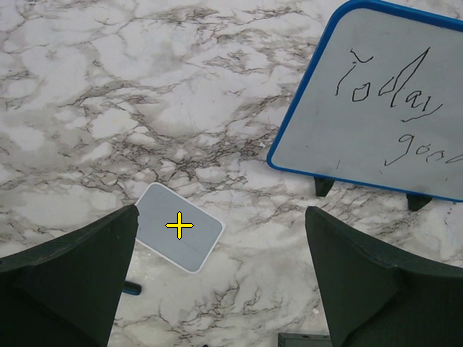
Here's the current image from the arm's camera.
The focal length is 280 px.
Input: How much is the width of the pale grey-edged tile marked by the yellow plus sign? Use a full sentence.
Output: For the pale grey-edged tile marked by the yellow plus sign, the width is 0.068 meters.
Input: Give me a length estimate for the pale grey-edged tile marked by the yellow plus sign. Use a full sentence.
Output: The length of the pale grey-edged tile marked by the yellow plus sign is about 0.103 meters.
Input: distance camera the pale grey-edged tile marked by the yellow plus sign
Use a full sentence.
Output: The pale grey-edged tile marked by the yellow plus sign has a depth from the camera of 0.327 meters.
